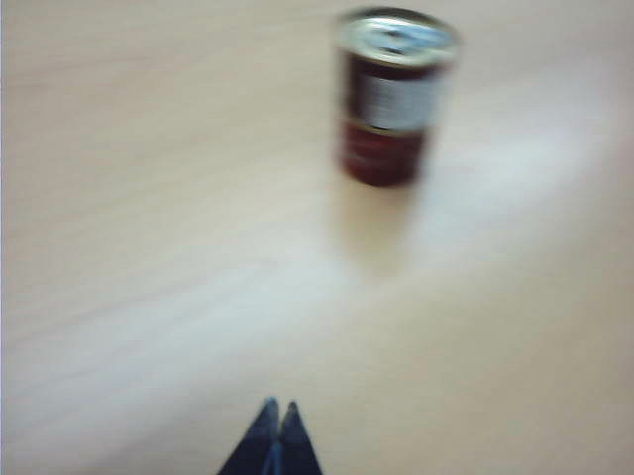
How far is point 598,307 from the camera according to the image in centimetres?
21.1

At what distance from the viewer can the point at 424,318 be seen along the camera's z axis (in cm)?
20.3

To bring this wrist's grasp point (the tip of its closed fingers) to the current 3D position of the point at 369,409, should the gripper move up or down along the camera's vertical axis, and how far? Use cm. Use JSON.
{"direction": "down", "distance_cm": 2.8}

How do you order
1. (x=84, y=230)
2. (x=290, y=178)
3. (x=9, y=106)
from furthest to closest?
1. (x=9, y=106)
2. (x=290, y=178)
3. (x=84, y=230)

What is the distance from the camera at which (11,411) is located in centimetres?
16.7

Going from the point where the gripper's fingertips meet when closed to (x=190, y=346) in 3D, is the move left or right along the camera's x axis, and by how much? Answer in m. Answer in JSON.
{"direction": "left", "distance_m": 0.047}

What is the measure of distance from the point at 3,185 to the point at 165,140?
89mm

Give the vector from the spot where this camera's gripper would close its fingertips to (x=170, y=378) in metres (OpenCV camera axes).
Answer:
(-0.052, 0.017, 0.084)

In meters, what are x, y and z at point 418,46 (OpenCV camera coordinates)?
(0.045, -0.093, 0.219)

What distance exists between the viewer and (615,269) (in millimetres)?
227

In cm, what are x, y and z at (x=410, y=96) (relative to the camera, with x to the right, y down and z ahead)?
(4.1, -6.8, 21.6)

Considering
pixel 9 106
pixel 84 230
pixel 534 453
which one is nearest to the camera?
pixel 534 453

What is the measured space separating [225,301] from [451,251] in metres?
0.114

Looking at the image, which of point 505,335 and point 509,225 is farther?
point 509,225

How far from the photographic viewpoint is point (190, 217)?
235 millimetres

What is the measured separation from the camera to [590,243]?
238 mm

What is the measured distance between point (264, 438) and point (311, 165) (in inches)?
7.93

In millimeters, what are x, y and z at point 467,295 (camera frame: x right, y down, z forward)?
(67, 27, 212)

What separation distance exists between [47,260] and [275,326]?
0.114m

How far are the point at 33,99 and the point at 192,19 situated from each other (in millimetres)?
151

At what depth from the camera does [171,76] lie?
324mm

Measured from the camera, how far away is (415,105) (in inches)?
8.67

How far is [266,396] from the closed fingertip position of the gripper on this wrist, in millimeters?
85

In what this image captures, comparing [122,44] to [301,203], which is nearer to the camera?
[301,203]

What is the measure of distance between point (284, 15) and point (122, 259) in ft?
0.932

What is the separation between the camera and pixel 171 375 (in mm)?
179
